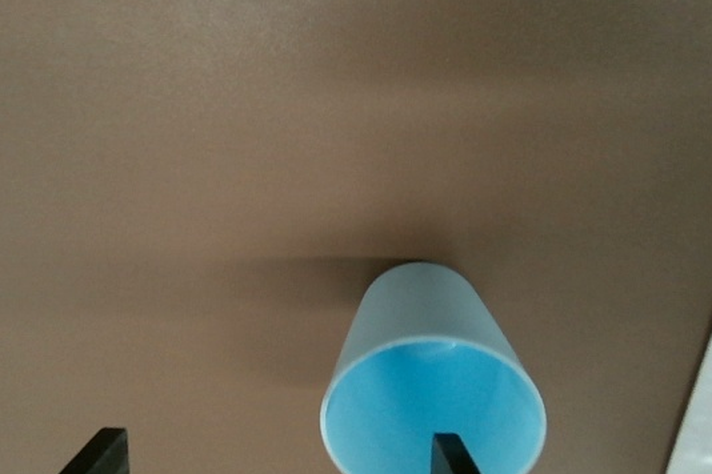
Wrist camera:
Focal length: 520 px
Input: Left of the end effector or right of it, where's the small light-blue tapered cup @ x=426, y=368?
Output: right
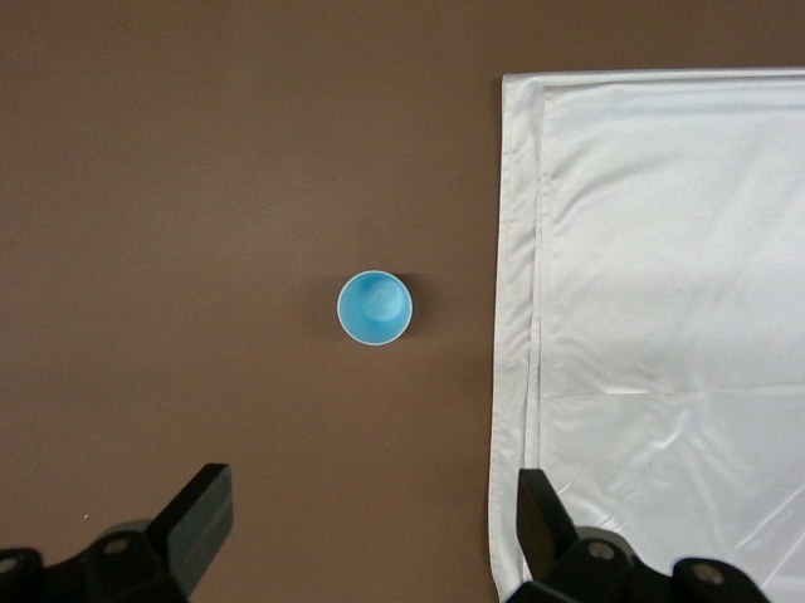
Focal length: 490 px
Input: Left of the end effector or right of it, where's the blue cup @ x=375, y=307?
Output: left
